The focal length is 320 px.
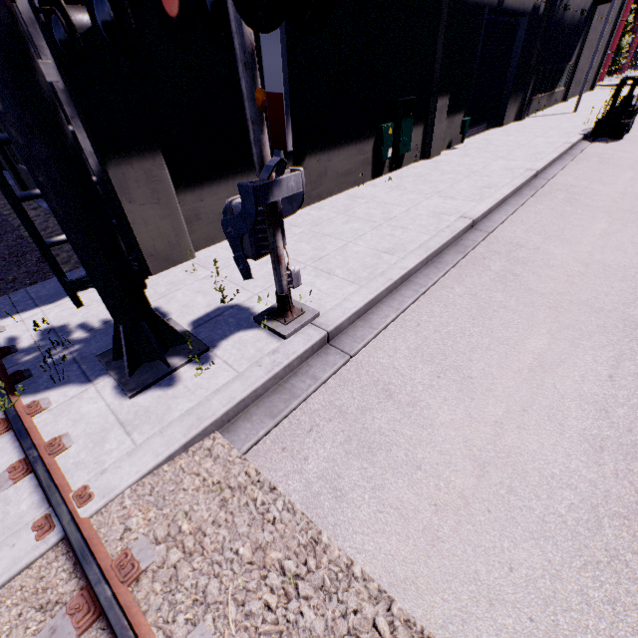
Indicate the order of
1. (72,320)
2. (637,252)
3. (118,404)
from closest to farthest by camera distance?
1. (118,404)
2. (72,320)
3. (637,252)

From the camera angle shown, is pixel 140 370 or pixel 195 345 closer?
pixel 140 370

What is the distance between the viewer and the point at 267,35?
2.60 m

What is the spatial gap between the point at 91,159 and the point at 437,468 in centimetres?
468

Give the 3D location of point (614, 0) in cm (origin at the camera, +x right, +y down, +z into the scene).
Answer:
(1564, -1685, 1688)

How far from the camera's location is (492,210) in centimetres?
805

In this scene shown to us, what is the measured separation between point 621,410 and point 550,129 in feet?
59.6

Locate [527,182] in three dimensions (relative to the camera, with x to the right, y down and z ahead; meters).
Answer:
(6.34, -4.13, 9.68)

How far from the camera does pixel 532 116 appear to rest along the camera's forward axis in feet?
65.2

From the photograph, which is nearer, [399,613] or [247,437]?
[399,613]

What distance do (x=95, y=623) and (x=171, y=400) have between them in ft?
6.06

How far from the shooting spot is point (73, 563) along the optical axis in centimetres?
244

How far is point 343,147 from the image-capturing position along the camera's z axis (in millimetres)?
8859

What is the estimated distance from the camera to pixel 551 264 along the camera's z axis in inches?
234

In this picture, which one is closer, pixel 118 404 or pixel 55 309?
pixel 118 404

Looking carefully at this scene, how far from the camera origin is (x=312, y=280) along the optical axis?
5520 mm

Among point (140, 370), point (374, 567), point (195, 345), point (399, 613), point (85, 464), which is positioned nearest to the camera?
point (399, 613)

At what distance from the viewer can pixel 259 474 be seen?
3.04 meters

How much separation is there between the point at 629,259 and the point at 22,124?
8774mm

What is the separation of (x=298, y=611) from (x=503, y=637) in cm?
138

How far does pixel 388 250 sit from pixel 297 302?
2456mm

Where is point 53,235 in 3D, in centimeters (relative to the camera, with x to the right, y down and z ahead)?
(-714, -224, 858)

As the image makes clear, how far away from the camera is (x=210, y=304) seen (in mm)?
5121
